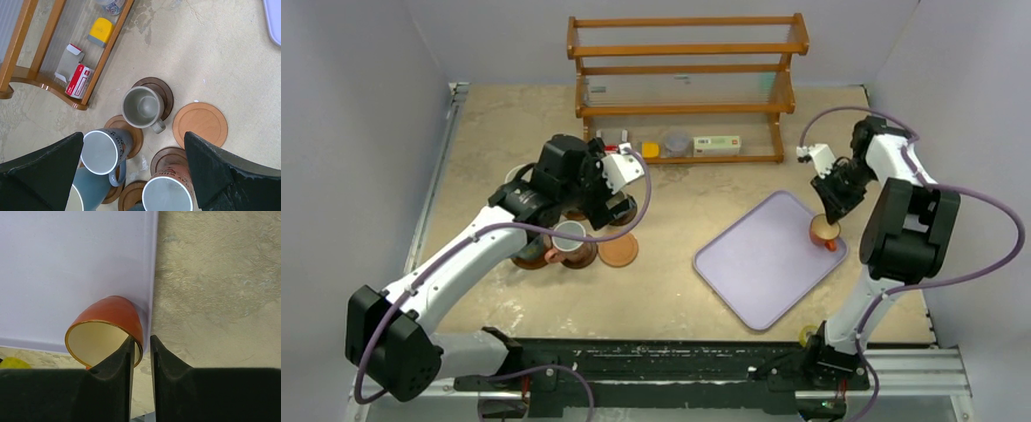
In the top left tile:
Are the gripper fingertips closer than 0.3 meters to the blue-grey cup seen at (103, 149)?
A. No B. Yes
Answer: B
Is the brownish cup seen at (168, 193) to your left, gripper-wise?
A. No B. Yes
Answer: A
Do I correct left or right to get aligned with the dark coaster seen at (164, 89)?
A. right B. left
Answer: A
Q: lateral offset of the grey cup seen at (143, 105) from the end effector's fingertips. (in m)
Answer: right 0.010 meters
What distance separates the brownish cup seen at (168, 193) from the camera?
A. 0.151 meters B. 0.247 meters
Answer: B
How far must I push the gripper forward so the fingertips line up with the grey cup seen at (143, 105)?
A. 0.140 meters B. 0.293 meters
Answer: A
